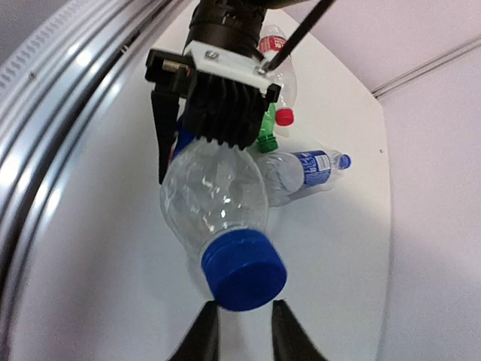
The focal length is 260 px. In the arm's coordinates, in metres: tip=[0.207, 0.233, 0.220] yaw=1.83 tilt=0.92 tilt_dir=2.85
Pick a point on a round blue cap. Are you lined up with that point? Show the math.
Round blue cap: at (243, 271)
Going straight down, the gripper lands at: (138, 276)
Gap right in the image ≈ -0.012 m (measured in the arm's xy plane; from this camera angle, the point appears right of the landing spot)
Gap up in the image ≈ 0.018 m
Image right, in the arm's axes = (cos(yaw), sin(yaw)) = (cos(1.83), sin(1.83)) = (-0.256, 0.967)
Image up, in the arm's axes = (-sin(yaw), cos(yaw)) = (-0.967, -0.256)
Move = gap right · image right + gap up · image up = -0.012 · (-0.256, 0.967) + 0.018 · (-0.967, -0.256) = (-0.014, -0.016) m
Goal = tip + move = (0.207, 0.233) + (-0.014, -0.016) = (0.193, 0.217) m
Distance to move = √((-0.014)² + (-0.016)²) = 0.021 m
Lined up (within 0.02 m)? 0.021 ≥ 0.02, so no
